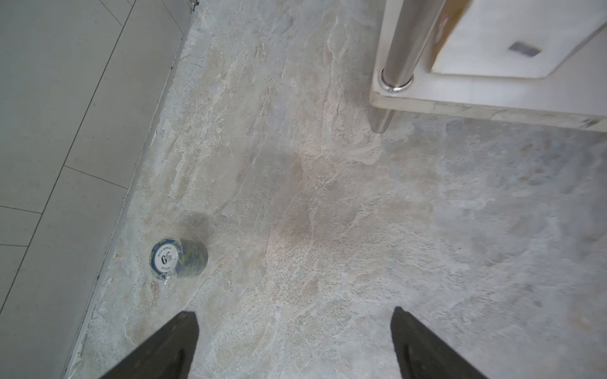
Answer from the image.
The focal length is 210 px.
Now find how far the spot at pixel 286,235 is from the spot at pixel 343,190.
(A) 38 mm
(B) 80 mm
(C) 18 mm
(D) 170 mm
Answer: (B)
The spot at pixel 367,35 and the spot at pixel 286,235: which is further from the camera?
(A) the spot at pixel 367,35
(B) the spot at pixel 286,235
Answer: (A)
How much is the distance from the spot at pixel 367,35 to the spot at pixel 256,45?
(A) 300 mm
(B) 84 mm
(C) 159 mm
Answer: (C)
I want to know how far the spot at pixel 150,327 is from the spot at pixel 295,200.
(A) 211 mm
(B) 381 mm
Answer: (A)
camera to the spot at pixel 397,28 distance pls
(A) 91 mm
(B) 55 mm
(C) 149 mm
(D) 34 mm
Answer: (C)
